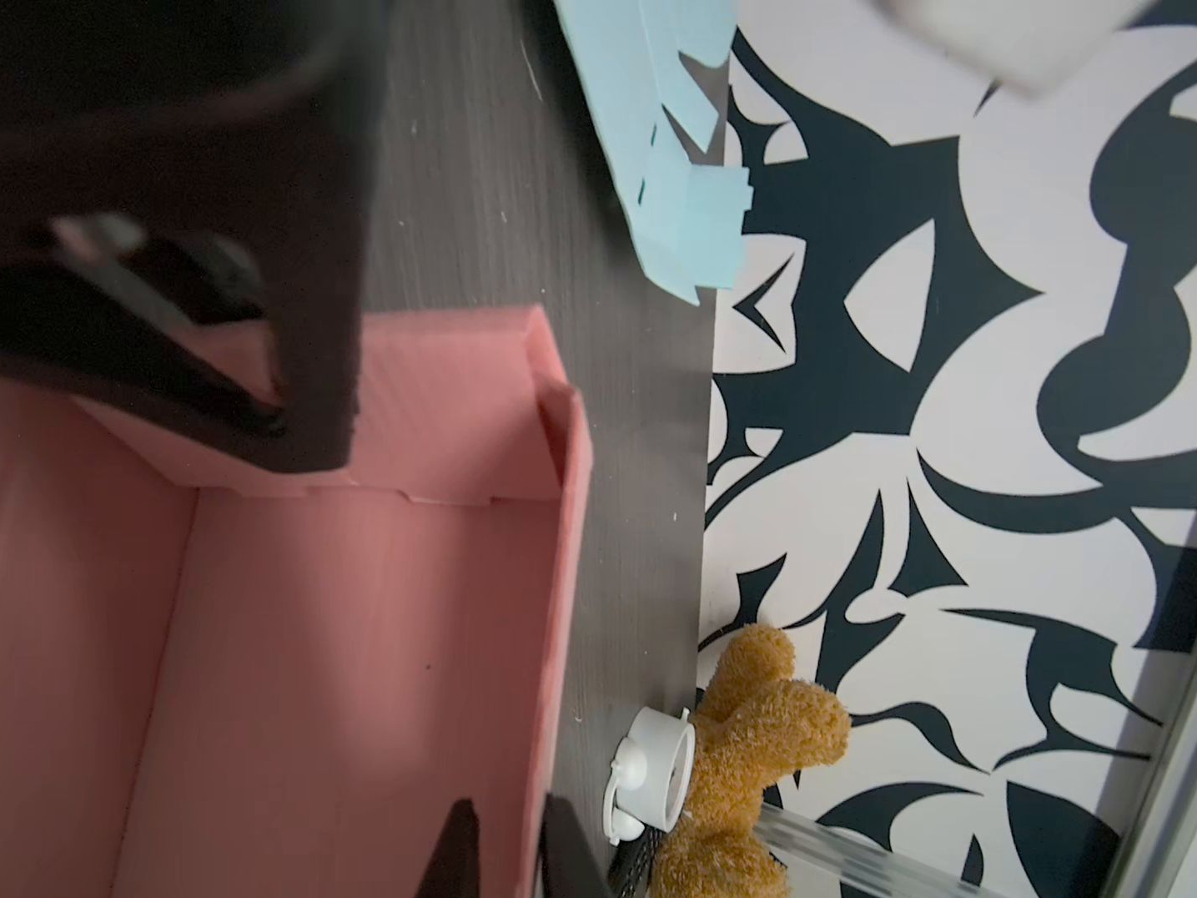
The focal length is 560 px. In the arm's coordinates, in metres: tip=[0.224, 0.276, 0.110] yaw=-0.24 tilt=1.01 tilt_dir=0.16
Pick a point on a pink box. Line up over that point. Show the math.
Pink box: at (23, 769)
Spot straight below the gripper: (234, 685)
Error right in the image ≈ -0.039 m
Error up in the image ≈ -0.008 m
Image right, in the arm's axes = (cos(yaw), sin(yaw)) = (cos(-0.24), sin(-0.24)) = (0.971, -0.238)
Image up, in the arm's axes = (-sin(yaw), cos(yaw)) = (0.238, 0.971)
Move = error right · image right + error up · image up = -0.039 · (0.971, -0.238) + (-0.008) · (0.238, 0.971) = (-0.040, 0.002) m
Target = tip + move = (0.224, 0.276) + (-0.040, 0.002) = (0.184, 0.278) m
Distance to move = √((-0.040)² + 0.002²) = 0.040 m
Lined up already (within 0.02 m)? 0.040 ≥ 0.02, so no
